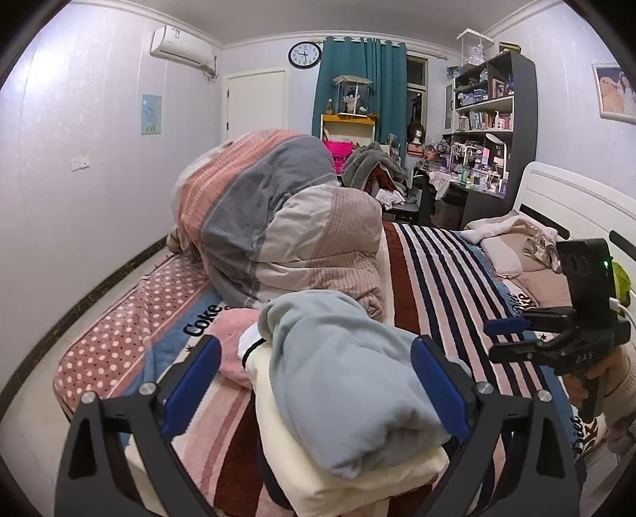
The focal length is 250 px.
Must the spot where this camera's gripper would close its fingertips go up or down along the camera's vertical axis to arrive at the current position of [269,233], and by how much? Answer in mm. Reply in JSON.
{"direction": "up", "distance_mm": 118}

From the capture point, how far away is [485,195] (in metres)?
1.344

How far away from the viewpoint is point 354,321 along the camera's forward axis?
19.9cm

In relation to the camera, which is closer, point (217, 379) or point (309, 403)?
point (309, 403)

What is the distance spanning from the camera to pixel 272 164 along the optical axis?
0.634m

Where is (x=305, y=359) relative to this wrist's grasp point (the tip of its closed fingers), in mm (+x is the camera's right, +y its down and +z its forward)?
(-8, 32, 40)

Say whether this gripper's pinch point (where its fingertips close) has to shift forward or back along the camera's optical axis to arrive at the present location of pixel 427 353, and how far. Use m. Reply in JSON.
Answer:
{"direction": "back", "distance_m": 0.035}

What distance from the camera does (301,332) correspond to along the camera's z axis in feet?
0.621

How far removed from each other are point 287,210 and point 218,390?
0.440m

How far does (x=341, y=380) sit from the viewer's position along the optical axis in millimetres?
141

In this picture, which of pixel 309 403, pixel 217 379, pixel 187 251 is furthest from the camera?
pixel 187 251

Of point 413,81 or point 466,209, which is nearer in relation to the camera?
point 466,209

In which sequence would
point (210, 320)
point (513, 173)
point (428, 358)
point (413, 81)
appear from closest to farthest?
point (428, 358), point (210, 320), point (513, 173), point (413, 81)

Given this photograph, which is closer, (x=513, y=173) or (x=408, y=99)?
(x=513, y=173)

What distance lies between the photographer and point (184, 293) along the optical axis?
0.685m

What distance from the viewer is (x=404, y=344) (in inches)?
7.66

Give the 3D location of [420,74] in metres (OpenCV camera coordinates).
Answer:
(1.354, -2.508, 2.200)

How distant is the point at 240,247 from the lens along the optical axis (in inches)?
23.11

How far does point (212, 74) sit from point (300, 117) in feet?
4.559

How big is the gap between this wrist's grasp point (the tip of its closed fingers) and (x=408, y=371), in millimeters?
76

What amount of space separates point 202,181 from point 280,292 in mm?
387

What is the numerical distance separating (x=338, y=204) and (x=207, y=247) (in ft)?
1.209

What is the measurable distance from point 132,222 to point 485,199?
284.6 centimetres

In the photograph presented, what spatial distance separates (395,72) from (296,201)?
112.89 inches

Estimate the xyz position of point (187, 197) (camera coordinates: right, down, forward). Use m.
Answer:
(-0.376, -0.207, 0.618)

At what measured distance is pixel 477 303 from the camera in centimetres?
73.4

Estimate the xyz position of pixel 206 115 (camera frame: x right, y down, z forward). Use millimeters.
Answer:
(-1402, -1933, 2422)
